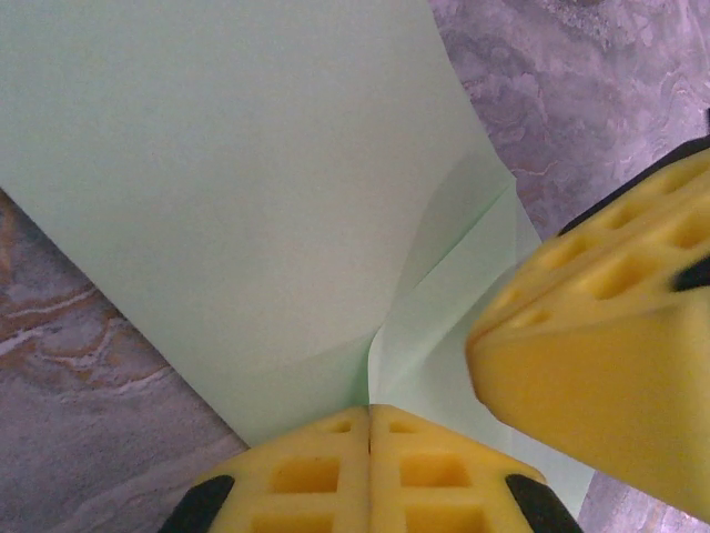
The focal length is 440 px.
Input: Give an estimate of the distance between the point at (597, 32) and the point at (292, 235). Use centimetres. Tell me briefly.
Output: It's about 14.7 cm.
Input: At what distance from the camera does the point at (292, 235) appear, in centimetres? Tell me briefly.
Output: Close to 8.8 cm.
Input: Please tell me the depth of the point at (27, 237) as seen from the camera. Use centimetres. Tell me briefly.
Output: Looks like 6.4 cm.
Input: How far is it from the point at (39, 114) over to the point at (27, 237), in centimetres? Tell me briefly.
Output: Around 1.9 cm.
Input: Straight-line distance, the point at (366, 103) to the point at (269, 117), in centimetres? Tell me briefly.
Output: Looks like 2.5 cm.
